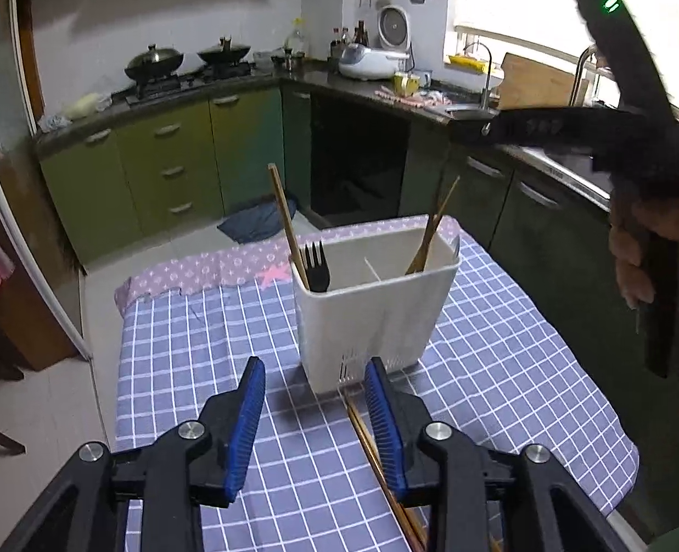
Which one is more distant from the lens: the spot at column 349, row 141 or the caddy at column 372, row 304?

the spot at column 349, row 141

Give me the depth of the spot at column 113, row 278.

approximately 4.9 feet

distance the spot at column 162, row 68 and the caddy at column 372, row 304

approximately 5.7 feet

